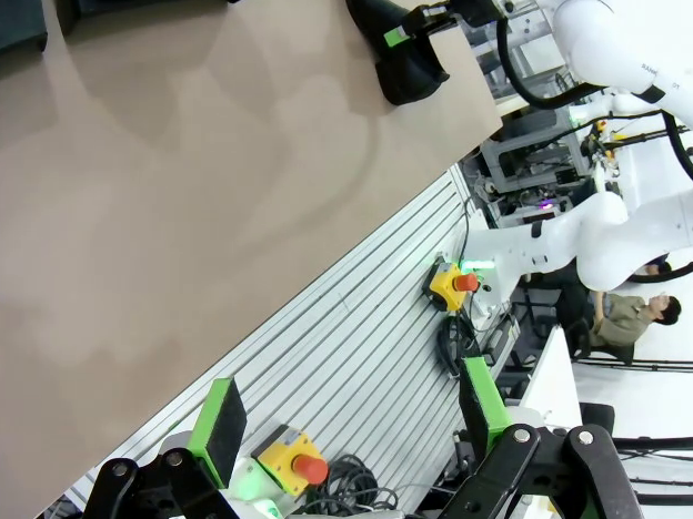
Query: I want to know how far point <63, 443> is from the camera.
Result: 26.7 centimetres
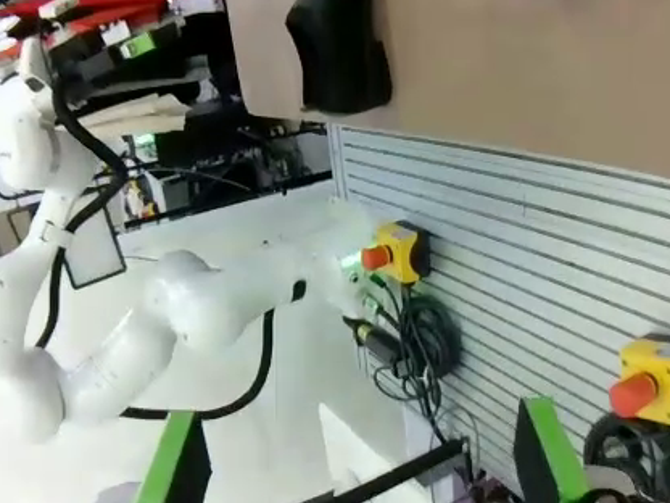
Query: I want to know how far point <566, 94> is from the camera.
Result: 43.7 centimetres
